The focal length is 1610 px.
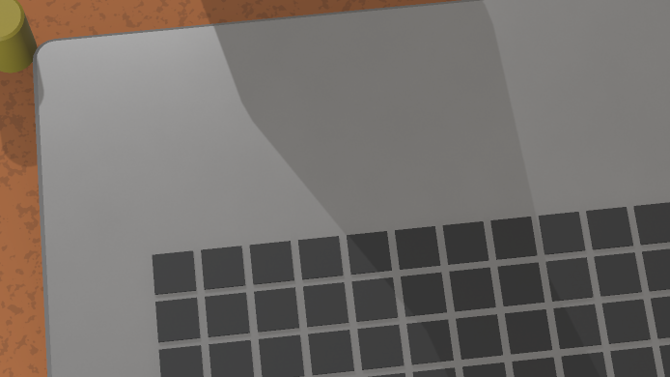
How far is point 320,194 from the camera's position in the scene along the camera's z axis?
2.080 ft

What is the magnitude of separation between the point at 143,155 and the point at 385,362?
128mm

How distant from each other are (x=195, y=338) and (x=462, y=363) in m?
0.10

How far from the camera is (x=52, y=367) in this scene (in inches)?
23.98

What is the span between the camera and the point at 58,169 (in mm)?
637

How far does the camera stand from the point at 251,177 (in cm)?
63.6

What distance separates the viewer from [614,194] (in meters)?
0.64

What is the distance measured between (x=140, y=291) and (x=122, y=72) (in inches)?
3.66

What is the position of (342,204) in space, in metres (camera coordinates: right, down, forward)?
(0.003, 0.006, 0.633)

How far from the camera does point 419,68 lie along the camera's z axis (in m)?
0.65

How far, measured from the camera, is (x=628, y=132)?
2.113ft

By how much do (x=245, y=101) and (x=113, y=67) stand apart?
56 mm

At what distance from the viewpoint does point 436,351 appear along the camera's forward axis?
2.005 ft

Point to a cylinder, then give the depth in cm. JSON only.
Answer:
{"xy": [4, 33], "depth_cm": 63.5}

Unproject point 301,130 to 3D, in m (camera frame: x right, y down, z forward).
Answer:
(-0.013, -0.023, 0.643)
